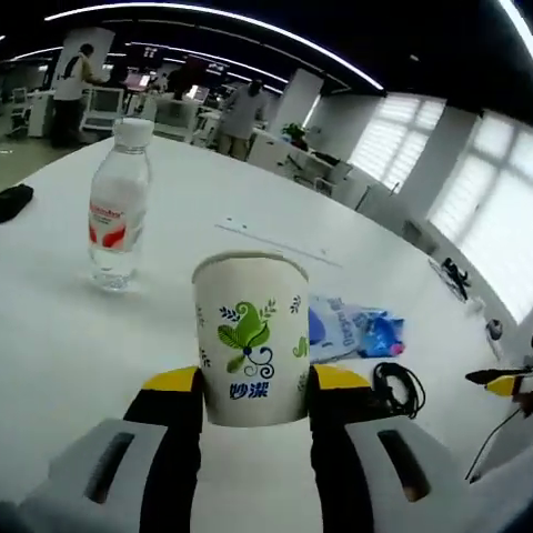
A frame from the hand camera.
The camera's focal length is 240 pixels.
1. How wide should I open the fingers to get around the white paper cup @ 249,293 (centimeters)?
4.9 centimeters or so.
